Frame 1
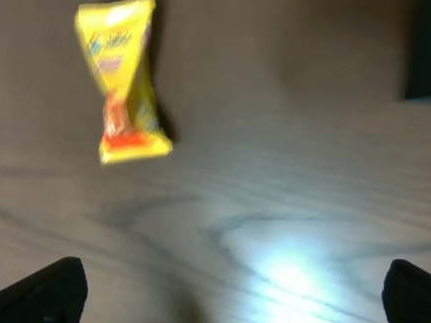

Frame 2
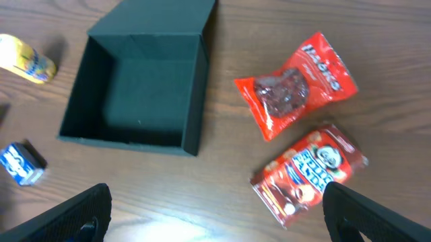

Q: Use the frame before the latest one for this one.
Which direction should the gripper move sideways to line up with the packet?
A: Left.
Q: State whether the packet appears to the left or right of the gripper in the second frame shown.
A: Right.
